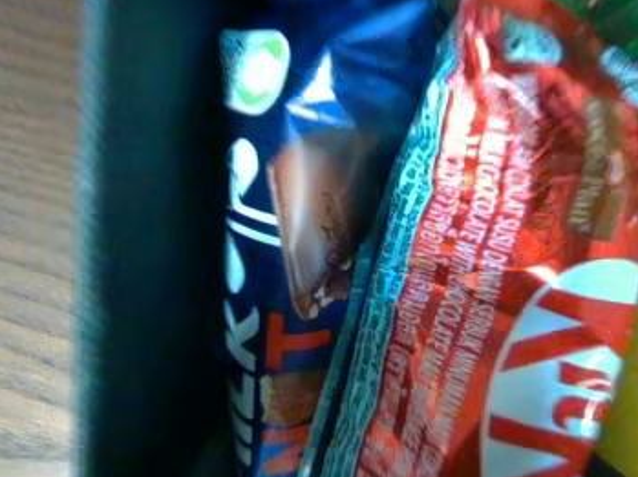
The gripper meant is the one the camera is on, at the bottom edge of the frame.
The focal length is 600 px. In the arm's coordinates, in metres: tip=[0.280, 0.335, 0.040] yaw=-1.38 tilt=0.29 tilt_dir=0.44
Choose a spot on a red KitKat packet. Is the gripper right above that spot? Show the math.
Red KitKat packet: pixel (525, 287)
Spot straight below the gripper: (369, 465)
Offset right in the picture ≈ 0.019 m
Offset up in the picture ≈ 0.035 m
Picture right, in the arm's axes = (cos(yaw), sin(yaw)) = (cos(-1.38), sin(-1.38)) = (0.190, -0.982)
Picture up, in the arm's axes = (-sin(yaw), cos(yaw)) = (0.982, 0.190)
Move = offset right × picture right + offset up × picture up = 0.019 × (0.190, -0.982) + 0.035 × (0.982, 0.190) = (0.038, -0.012) m
Goal = tip + move = (0.280, 0.335) + (0.038, -0.012) = (0.318, 0.323) m
Length of the move = √(0.038² + (-0.012)²) = 0.040 m
Lined up (within 0.02 m)? 0.040 ≥ 0.02, so no
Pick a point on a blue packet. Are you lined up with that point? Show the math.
Blue packet: pixel (295, 196)
Spot straight below the gripper: (369, 465)
Offset right in the picture ≈ -0.009 m
Offset up in the picture ≈ 0.043 m
Picture right, in the arm's axes = (cos(yaw), sin(yaw)) = (cos(-1.38), sin(-1.38)) = (0.190, -0.982)
Picture up, in the arm's axes = (-sin(yaw), cos(yaw)) = (0.982, 0.190)
Move = offset right × picture right + offset up × picture up = -0.009 × (0.190, -0.982) + 0.043 × (0.982, 0.190) = (0.041, 0.017) m
Goal = tip + move = (0.280, 0.335) + (0.041, 0.017) = (0.321, 0.352) m
Length of the move = √(0.041² + 0.017²) = 0.044 m
Lined up (within 0.02 m)? 0.044 ≥ 0.02, so no
